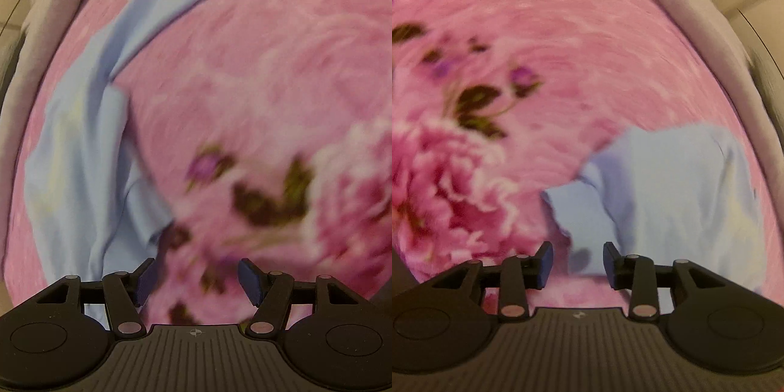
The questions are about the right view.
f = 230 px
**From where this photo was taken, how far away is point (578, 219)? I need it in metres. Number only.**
0.205

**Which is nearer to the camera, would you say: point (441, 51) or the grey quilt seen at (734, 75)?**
point (441, 51)

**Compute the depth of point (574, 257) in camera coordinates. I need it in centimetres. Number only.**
19.8

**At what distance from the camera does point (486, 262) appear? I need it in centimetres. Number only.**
16.5

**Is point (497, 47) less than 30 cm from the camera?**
Yes.

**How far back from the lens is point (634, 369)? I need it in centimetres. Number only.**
4.0

